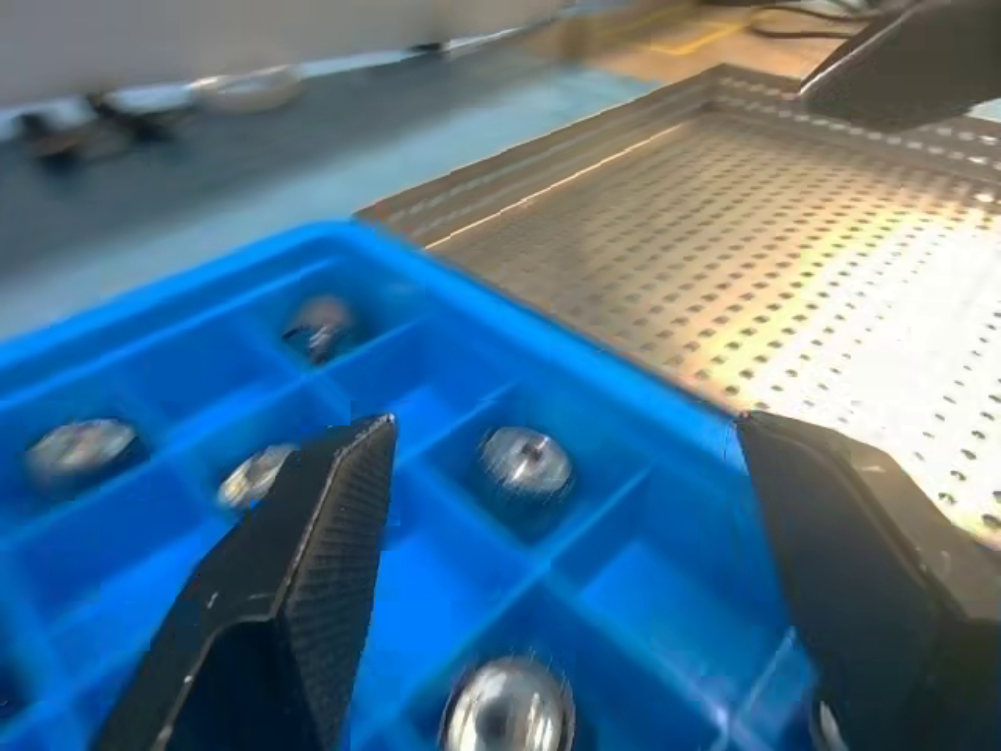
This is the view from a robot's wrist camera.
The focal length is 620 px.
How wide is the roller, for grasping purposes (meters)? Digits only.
0.031
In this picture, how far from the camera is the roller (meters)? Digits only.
0.205
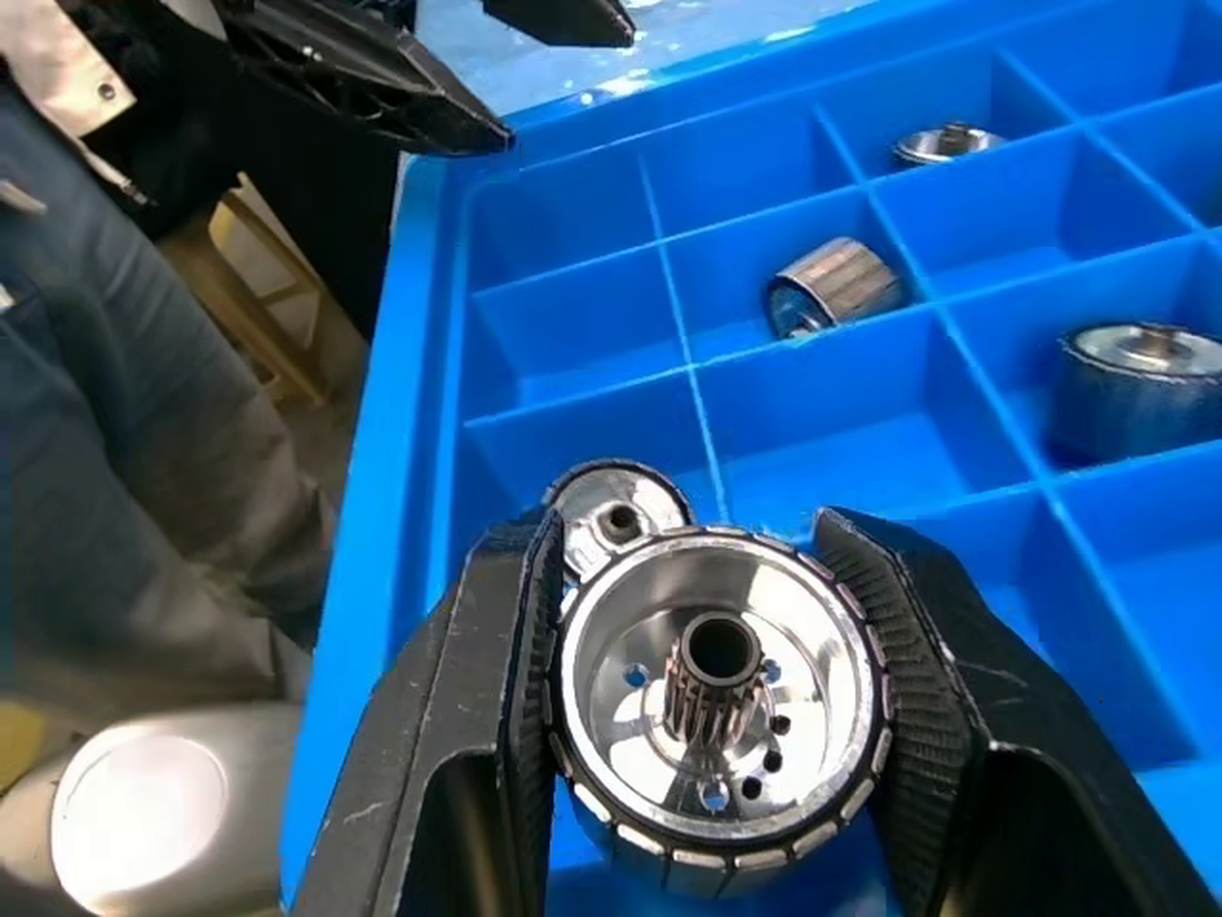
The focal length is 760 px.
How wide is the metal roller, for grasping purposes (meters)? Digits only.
0.033
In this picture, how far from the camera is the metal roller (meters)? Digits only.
0.073
